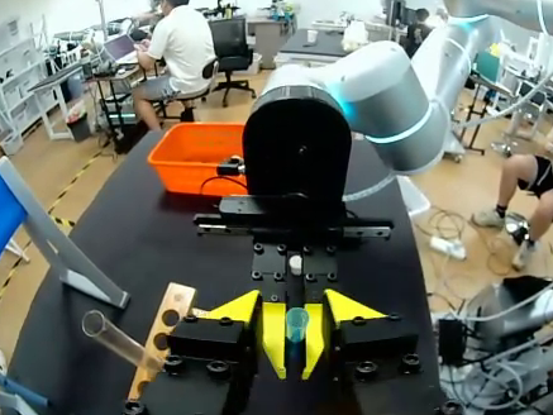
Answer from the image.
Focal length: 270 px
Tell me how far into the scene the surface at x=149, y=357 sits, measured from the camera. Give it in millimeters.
216 millimeters.
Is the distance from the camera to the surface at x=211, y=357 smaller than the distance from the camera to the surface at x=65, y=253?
Yes.
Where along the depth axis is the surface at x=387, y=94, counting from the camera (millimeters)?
234 millimeters.
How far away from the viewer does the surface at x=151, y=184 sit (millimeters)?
561 millimeters.
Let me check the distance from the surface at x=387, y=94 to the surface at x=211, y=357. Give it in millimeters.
261 millimeters.
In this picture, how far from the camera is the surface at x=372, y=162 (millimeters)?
609 millimeters.
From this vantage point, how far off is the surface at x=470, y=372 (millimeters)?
722 millimeters.
